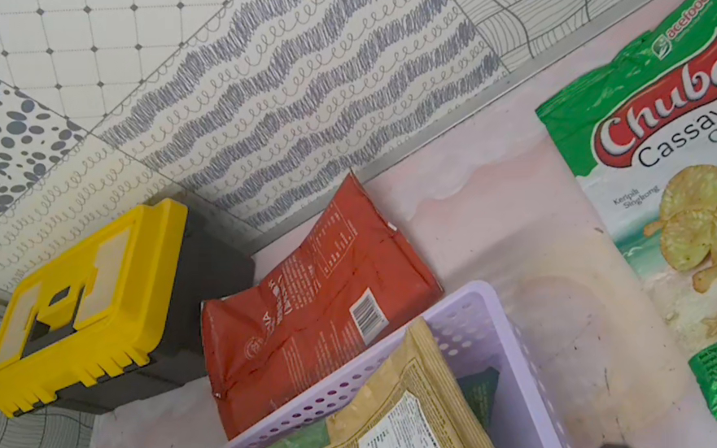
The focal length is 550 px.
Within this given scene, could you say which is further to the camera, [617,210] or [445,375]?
[617,210]

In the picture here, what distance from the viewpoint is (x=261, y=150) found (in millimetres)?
684

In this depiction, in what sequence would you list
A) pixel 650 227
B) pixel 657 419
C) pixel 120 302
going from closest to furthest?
pixel 657 419, pixel 650 227, pixel 120 302

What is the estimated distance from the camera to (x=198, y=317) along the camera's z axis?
65.9cm

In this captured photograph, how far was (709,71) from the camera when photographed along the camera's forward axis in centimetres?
44.5

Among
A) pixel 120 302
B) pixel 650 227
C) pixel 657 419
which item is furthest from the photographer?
pixel 120 302

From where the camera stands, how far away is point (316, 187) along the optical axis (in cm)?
74.8

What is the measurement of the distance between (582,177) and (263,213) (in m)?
0.445

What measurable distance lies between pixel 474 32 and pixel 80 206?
21.56 inches

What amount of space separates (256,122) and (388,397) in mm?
337

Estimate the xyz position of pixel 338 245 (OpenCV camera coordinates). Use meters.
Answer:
(-0.023, 0.020, 0.636)

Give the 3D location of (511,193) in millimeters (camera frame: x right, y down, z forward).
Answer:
(153, -31, 542)

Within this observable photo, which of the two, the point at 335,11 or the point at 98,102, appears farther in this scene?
the point at 98,102

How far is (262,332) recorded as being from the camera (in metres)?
0.689

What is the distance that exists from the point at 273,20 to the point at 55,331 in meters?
0.433

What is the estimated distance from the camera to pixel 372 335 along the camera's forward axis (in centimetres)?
56.5

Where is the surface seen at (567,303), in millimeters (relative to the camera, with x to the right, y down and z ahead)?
(177, 60, 466)

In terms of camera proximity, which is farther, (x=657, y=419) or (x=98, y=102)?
(x=98, y=102)

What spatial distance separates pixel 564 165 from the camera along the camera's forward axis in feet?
1.688

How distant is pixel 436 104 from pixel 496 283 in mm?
231

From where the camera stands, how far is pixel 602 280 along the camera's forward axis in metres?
0.454

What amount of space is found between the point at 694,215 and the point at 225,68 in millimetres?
459

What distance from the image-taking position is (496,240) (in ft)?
1.748
